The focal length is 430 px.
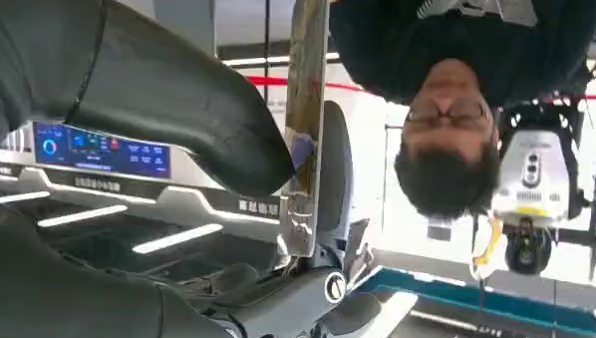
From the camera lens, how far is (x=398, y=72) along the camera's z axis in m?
0.900

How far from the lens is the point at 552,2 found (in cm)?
78.5

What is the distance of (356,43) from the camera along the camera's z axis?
872 mm

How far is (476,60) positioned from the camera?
837 millimetres

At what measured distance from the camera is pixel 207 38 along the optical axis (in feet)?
4.568

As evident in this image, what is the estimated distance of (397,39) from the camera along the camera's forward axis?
0.879 metres

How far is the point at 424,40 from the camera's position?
0.862 m

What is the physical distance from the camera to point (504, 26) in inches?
32.13
